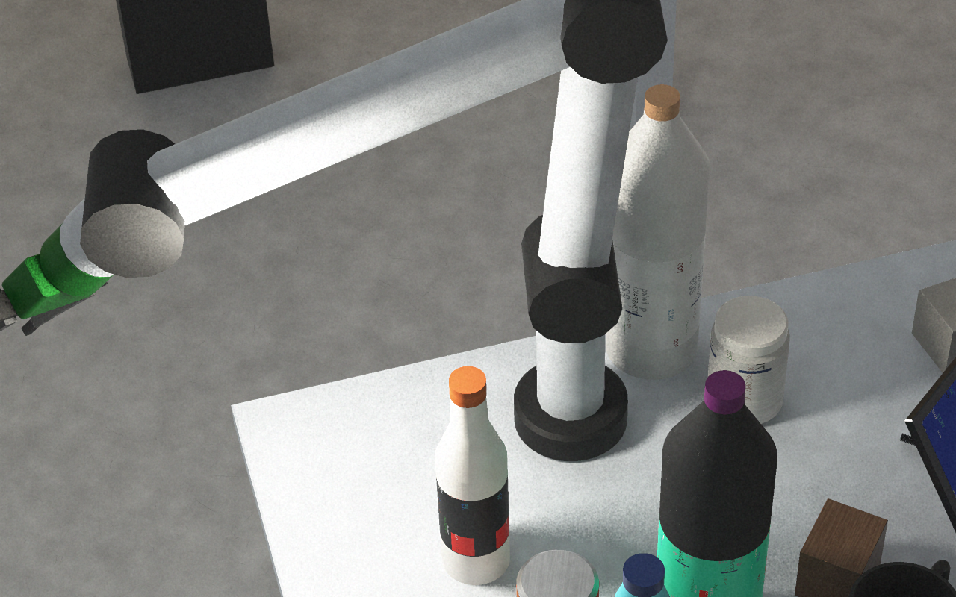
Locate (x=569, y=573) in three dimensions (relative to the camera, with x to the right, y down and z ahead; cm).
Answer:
(7.3, 21.9, 169.5)

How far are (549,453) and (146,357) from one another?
138.6cm

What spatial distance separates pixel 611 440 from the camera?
193.1cm

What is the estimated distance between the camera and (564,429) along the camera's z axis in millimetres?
1916

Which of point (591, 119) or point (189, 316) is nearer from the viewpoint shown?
point (591, 119)

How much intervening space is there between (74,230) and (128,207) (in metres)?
0.088

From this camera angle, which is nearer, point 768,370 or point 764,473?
point 764,473

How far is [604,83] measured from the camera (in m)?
1.644

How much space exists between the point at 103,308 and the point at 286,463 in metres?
1.392

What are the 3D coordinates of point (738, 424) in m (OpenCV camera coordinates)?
(0.194, 0.094, 1.588)

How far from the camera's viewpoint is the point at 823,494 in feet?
6.234

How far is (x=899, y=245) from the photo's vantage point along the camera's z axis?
3.316 meters

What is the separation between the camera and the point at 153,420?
310.6 cm

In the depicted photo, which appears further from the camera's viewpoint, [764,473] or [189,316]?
[189,316]

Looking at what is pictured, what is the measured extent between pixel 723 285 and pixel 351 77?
1.708m

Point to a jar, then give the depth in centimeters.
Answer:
(753, 351), 188.4 centimeters

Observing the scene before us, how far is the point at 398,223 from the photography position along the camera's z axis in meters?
3.384

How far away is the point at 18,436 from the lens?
3091mm
